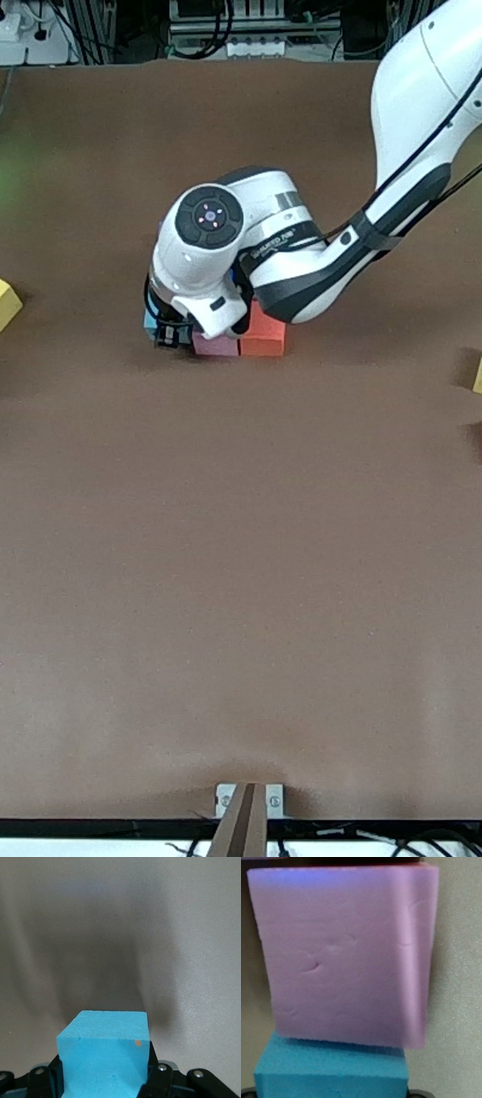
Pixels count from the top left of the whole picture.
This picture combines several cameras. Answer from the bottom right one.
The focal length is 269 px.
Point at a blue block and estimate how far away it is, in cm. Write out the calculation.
Location: (334, 1090)
Edges: (256, 1088), (407, 1088)
Size in pixels = 407 - 256 = 151 px
True size: about 5.9 cm
Distance from the camera = focal length * true size / size in pixels = 269 * 5.9 / 151 = 10.5 cm
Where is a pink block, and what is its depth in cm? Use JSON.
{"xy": [348, 950], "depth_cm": 8.8}
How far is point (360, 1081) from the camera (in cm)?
10.4
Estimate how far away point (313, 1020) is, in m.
0.102
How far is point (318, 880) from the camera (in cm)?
8.0
